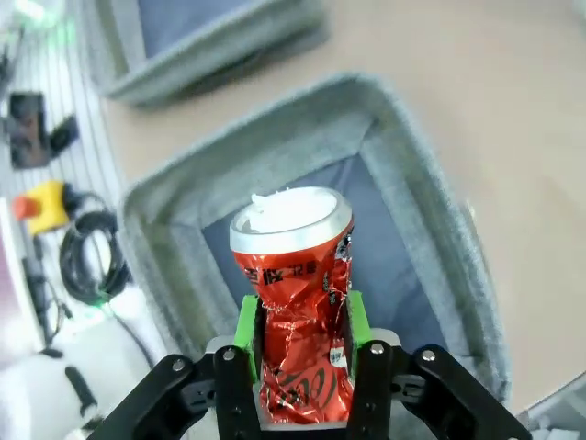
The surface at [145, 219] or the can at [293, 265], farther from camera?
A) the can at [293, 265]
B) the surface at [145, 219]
B
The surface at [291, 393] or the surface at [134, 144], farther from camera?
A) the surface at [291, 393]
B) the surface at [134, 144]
B
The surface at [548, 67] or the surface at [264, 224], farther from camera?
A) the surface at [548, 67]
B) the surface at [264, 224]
A
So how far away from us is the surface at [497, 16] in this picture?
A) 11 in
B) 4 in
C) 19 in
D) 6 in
A
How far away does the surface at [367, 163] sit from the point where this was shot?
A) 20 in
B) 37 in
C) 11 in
C
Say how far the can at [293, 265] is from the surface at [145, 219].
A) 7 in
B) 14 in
A
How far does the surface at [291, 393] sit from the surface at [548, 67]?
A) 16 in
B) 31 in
A
